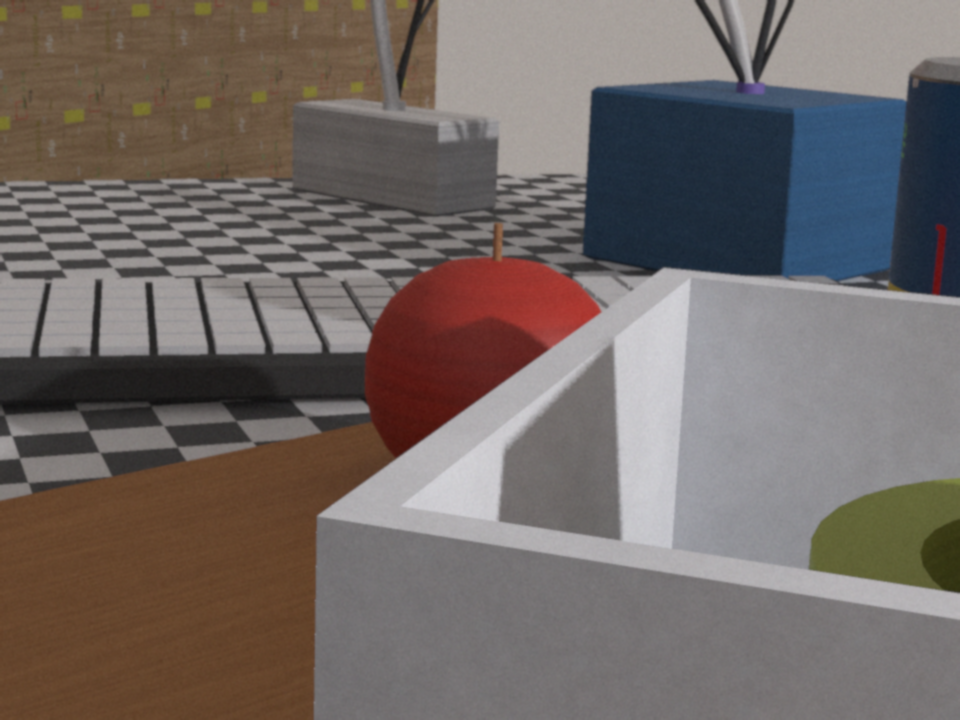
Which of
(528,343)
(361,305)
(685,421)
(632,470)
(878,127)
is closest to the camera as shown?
(632,470)

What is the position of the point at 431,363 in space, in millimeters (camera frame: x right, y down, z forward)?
(-13, 1, 437)

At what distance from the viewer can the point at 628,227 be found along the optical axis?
818 mm

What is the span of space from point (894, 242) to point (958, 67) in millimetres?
57

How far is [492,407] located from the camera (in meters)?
0.283

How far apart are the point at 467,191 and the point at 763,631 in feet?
2.499

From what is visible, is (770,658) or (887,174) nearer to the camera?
(770,658)

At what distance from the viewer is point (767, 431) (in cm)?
40.1

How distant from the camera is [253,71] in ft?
15.935

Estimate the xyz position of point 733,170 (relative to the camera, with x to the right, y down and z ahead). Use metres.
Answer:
(0.117, -0.087, 0.771)

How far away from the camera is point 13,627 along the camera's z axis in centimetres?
37.0

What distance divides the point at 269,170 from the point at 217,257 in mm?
4254

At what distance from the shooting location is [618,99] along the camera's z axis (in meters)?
0.810

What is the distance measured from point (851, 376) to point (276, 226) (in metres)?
0.547

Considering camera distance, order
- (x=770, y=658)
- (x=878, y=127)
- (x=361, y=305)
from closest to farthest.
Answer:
(x=770, y=658) < (x=361, y=305) < (x=878, y=127)

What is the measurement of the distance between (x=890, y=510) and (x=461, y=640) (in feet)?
0.392

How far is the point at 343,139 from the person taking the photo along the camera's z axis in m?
0.984

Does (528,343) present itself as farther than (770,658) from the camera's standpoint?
Yes

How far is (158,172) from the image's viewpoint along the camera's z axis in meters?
4.560

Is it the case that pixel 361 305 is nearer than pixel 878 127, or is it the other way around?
pixel 361 305

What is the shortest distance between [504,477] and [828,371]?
141 mm

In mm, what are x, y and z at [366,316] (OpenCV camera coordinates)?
(-42, -16, 614)

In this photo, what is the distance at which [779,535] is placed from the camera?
406 millimetres
